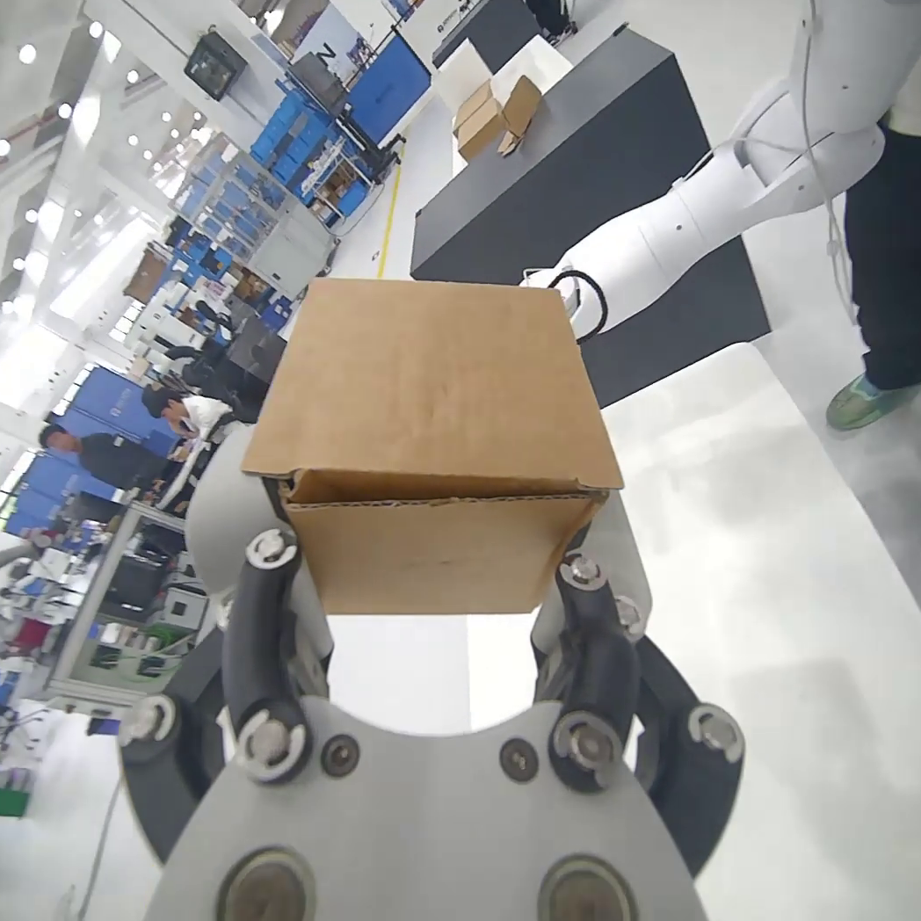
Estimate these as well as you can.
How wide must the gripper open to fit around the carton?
8.5 cm
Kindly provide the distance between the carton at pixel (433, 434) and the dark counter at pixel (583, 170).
111.7 cm
